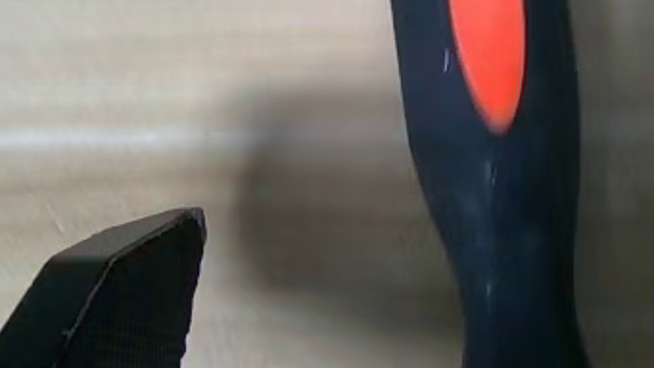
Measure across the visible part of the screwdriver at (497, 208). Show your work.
Actual size: about 2.0 cm
Edge pixels: (431, 217), (576, 199)
Apparent size = sqrt((576 - 431)^2 + (217 - 199)^2) = 146 px
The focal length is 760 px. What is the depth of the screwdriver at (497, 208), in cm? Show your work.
Depth = focal length * actual size / apparent size = 760 * 2.0 / 146 = 10.4 cm
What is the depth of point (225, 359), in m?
0.113
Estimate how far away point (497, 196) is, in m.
0.100
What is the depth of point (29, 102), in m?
0.123
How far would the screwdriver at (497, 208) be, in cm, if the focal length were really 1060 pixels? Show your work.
Depth = focal length * actual size / apparent size = 1060 * 2.0 / 146 = 14.5 cm
